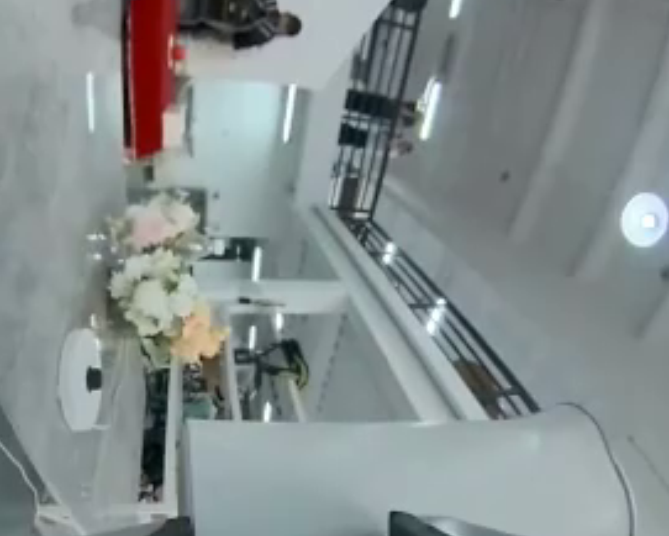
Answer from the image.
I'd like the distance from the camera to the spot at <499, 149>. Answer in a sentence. I'd estimate 5.97 m.
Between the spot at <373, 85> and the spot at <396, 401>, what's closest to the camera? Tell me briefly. The spot at <396, 401>, it seems.
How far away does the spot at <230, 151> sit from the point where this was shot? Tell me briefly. Around 5.67 m.
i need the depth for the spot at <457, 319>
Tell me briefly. About 4.23 m from the camera.
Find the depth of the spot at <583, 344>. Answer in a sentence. That's 4.27 m.
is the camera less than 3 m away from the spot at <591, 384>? no
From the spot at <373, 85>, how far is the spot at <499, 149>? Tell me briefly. About 2.25 m.
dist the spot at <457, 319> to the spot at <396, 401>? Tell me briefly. Roughly 1.76 m in a straight line.
